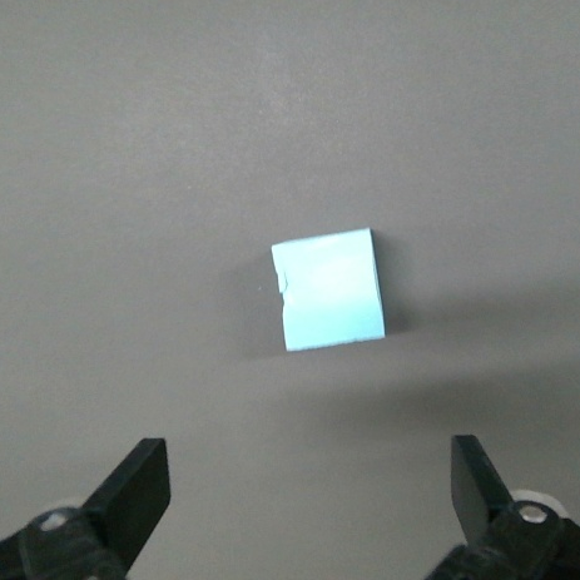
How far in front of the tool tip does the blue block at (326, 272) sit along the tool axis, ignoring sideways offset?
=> 11.1 cm.
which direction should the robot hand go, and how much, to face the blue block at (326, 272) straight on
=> Right: 0.1 cm, then up: 6.0 cm.
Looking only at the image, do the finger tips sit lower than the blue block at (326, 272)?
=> Yes.
